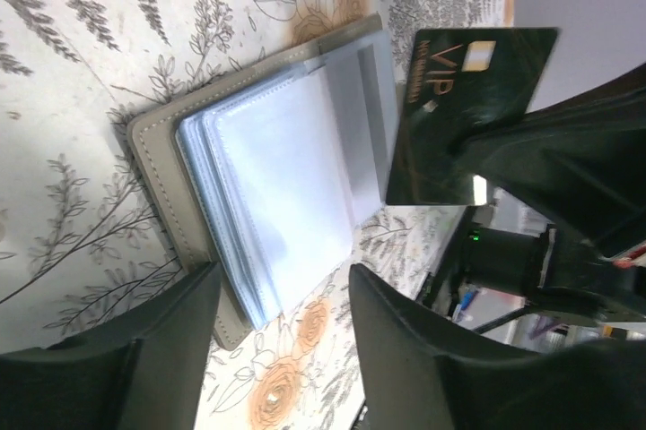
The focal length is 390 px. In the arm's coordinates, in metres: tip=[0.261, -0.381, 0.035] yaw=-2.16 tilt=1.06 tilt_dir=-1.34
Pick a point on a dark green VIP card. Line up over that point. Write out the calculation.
Dark green VIP card: pixel (467, 107)
Where the gripper would land: (264, 262)
Error right in the picture: about 0.070 m
Error up in the picture: about 0.062 m
Picture right, in the arm's axes = (cos(yaw), sin(yaw)) = (cos(-2.16), sin(-2.16)) = (-0.556, -0.831)
Picture up, in the arm's axes = (-sin(yaw), cos(yaw)) = (0.831, -0.556)
Move = error right * picture right + error up * picture up = 0.070 * (-0.556, -0.831) + 0.062 * (0.831, -0.556) = (0.013, -0.093) m
New position = tip + move = (0.261, -0.381) + (0.013, -0.093) = (0.274, -0.474) m
Distance to move = sqrt(0.013^2 + (-0.093)^2) = 0.094 m
Already lined up (within 0.02 m)? 0.094 >= 0.02, so no
